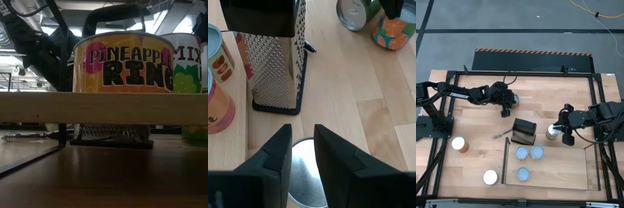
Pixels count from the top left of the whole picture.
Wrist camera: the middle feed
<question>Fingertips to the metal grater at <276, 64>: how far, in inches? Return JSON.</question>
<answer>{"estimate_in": 3.9}</answer>
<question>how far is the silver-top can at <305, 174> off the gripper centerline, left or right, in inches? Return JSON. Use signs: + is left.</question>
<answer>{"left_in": -0.3}</answer>
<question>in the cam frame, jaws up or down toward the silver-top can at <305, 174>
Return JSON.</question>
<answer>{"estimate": "down"}</answer>
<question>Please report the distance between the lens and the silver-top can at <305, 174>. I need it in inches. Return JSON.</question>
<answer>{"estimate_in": 7.0}</answer>
